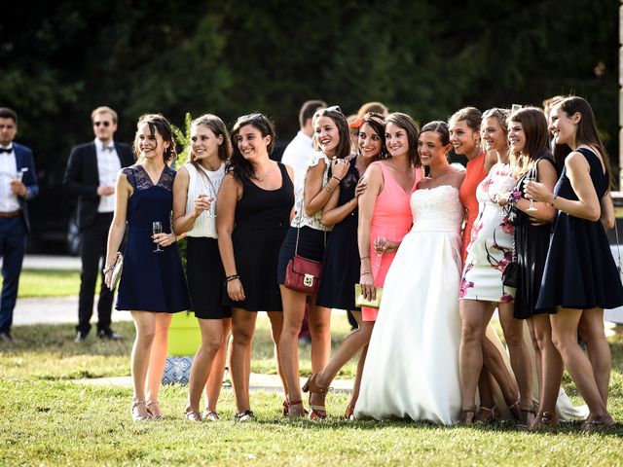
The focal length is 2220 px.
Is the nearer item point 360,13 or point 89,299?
point 89,299

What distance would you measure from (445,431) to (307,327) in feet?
29.8

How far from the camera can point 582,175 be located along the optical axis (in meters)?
12.2

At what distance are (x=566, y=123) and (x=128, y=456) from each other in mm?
3202

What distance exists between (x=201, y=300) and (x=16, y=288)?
27.5 feet

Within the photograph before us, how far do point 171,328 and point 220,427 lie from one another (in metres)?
4.33

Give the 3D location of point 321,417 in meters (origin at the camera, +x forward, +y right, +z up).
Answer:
(13.69, 0.06, -1.14)

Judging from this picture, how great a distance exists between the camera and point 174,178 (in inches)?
551

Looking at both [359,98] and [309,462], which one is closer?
[309,462]

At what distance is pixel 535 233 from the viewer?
12662mm

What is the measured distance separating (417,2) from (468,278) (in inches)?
1744

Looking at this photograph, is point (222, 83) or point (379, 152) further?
point (222, 83)

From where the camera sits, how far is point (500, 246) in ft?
42.4

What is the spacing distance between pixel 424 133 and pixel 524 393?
1.73 meters

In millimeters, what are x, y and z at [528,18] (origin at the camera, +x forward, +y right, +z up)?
(57496, 5610, 5560)

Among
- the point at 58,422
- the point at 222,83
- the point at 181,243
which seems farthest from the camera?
the point at 222,83

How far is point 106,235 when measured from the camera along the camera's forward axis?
71.3 ft

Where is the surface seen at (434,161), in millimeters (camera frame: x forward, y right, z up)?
(13719, 761, 448)

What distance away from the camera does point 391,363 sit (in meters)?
13.3

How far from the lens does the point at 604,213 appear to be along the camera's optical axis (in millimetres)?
12908

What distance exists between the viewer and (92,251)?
70.9 feet

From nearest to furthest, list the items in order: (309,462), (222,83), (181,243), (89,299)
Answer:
(309,462), (181,243), (89,299), (222,83)

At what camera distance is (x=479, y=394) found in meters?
13.6
